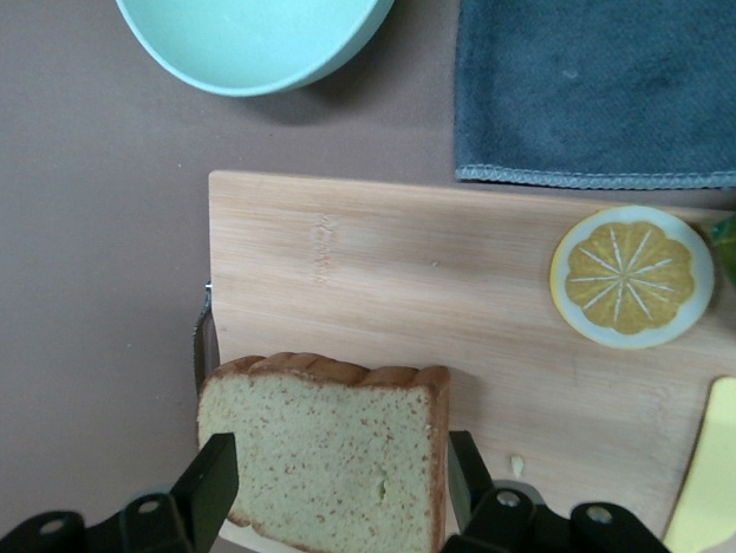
| camera range to the spot at x=337, y=78 | 22.1 cm. |
| measured depth of the spot at x=479, y=150 | 19.1 cm. |
| distance between the spot at x=520, y=317 and the spot at x=136, y=127 | 23.9 cm. |
| the spot at x=520, y=317 depth from viewpoint | 20.2 cm. |
| depth to the spot at x=136, y=127 | 26.9 cm. |
| depth to the spot at x=64, y=245 | 30.9 cm. |
